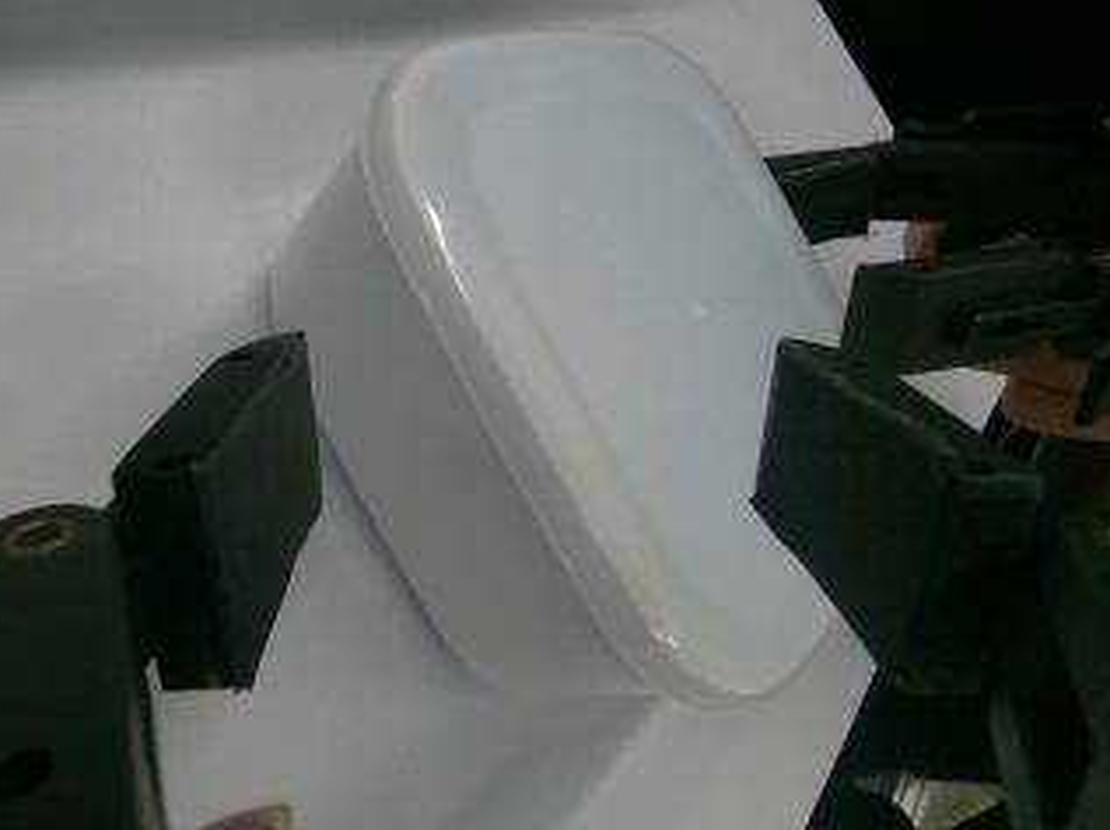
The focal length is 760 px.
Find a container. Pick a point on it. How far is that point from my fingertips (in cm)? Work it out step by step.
Where the fingertips would meet: at (524, 377), depth ≈ 10.8 cm
Container: at (547, 278), depth ≈ 12.3 cm
Ahead = object depth - fingertip depth = 12.3 - 10.8 = 1.5 cm
Right of the fingertips ≈ 0.5 cm
Down from the fingertips ≈ -1.7 cm
Distance = √(ahead² + right² + down²) = √(1.5² + 0.5² + (-1.7)²) = 2.3 cm
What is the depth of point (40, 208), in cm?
14.2
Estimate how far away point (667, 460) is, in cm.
12.7
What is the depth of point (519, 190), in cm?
12.5
